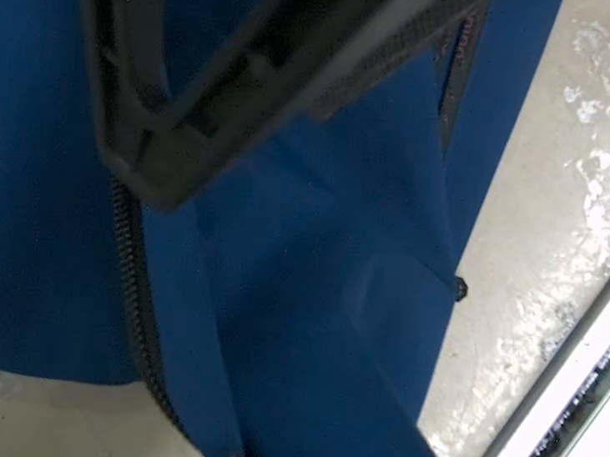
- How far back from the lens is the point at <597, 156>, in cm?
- About 22.1cm
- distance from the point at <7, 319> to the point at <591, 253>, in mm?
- About 226mm
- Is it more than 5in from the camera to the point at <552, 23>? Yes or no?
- Yes
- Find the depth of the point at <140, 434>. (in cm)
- About 24.6cm
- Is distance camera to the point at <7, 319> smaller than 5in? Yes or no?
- No
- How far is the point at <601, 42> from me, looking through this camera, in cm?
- About 22.0cm
